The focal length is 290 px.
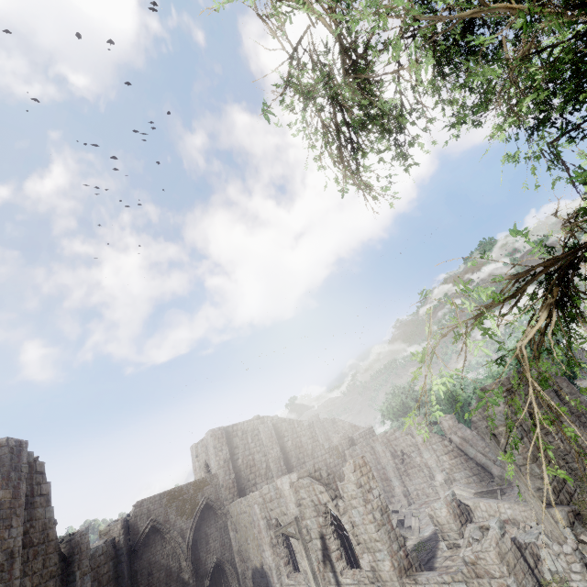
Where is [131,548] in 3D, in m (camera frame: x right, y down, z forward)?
(-10.51, 16.52, 19.05)

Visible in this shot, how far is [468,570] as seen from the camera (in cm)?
984

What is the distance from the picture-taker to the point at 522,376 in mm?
1932

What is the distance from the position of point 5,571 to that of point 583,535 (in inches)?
844

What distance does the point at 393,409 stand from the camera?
4291cm

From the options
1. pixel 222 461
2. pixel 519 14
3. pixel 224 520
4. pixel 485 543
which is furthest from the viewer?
pixel 222 461

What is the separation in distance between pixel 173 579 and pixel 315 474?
1175 cm

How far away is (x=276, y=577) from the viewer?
18.0 meters

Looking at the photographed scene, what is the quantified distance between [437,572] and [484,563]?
9.60 ft

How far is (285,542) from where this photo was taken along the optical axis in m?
18.8

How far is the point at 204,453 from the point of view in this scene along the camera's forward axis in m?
27.8

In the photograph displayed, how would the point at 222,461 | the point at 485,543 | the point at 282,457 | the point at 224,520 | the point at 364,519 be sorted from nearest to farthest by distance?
the point at 485,543
the point at 364,519
the point at 224,520
the point at 222,461
the point at 282,457

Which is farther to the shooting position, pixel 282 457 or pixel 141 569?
pixel 282 457

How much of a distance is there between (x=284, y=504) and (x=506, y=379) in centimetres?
1567

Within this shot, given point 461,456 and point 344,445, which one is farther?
point 344,445

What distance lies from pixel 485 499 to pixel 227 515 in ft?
60.4

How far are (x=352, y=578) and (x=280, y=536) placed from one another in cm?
631

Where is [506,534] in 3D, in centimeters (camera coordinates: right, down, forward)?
(728, 822, 1002)

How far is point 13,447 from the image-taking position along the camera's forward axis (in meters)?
12.6

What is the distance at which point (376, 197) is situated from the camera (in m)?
3.70

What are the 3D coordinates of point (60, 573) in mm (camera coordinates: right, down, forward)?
(-10786, 12948, 13562)

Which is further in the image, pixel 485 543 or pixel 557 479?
pixel 557 479

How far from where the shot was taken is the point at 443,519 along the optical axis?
15266mm
